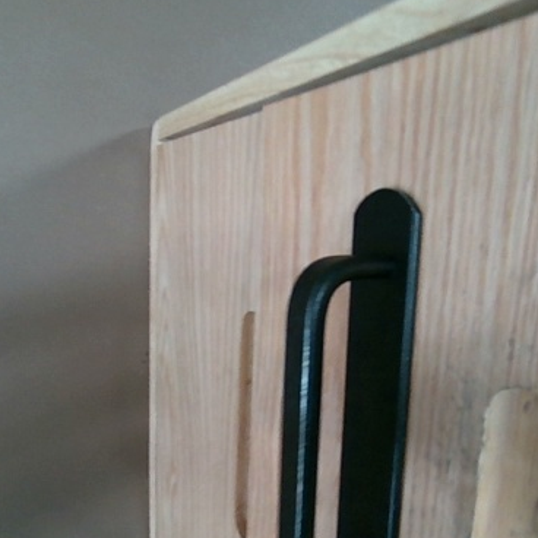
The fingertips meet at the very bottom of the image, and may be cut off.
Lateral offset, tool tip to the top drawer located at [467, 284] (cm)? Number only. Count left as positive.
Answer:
-8.2
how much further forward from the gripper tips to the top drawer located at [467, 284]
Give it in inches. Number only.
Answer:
0.4
